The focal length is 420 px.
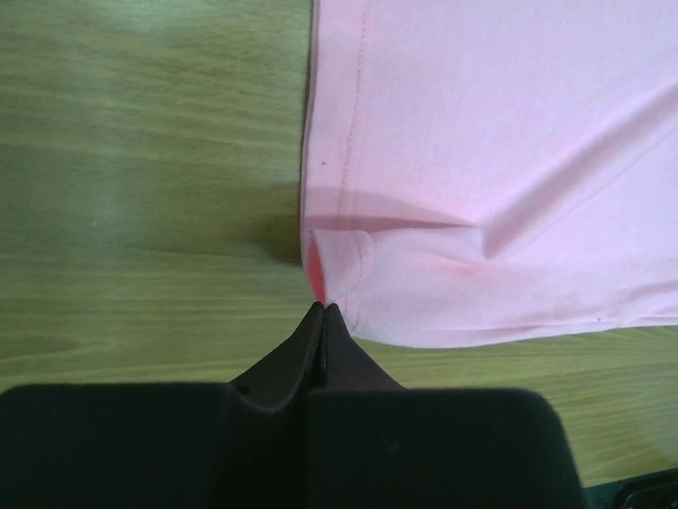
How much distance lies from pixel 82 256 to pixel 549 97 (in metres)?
0.217

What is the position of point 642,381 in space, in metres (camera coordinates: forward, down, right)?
(0.343, 0.101, 0.251)

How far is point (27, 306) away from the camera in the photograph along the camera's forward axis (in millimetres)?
162

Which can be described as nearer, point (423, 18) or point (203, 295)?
point (423, 18)

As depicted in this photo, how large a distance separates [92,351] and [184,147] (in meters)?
0.098

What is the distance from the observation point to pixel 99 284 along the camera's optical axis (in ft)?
0.550

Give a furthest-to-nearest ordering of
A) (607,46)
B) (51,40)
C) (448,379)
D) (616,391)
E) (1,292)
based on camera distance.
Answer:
(616,391) > (448,379) > (607,46) > (1,292) > (51,40)

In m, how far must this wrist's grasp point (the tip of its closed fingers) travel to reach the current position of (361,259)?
0.051

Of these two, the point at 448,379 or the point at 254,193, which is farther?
the point at 448,379

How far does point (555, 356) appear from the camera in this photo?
0.289m

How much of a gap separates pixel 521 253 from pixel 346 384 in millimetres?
187

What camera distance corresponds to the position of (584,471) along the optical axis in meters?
0.378

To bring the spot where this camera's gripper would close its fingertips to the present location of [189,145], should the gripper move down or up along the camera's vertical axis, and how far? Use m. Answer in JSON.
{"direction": "up", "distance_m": 0.060}

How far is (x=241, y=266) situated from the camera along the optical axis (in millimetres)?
185

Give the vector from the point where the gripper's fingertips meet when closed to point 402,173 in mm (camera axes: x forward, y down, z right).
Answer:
(38, -55, 33)

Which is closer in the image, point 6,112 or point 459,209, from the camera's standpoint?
point 6,112

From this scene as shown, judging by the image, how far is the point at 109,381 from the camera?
0.187m

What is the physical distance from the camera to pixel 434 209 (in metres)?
0.202

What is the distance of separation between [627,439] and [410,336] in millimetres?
298

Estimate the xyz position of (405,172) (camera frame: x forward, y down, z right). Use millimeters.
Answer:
(187, -40, 28)

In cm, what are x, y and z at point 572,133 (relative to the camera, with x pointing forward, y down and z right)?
(20.7, -6.4, 11.6)

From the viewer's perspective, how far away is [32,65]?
0.433 feet

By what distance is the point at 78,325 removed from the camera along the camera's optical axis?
0.172m

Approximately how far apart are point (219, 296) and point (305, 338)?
0.094 metres

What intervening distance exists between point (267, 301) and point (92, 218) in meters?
0.080

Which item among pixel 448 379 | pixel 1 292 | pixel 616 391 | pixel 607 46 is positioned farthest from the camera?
pixel 616 391

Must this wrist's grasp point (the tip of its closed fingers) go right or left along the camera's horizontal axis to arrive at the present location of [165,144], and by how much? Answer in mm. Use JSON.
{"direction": "left", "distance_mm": 60}
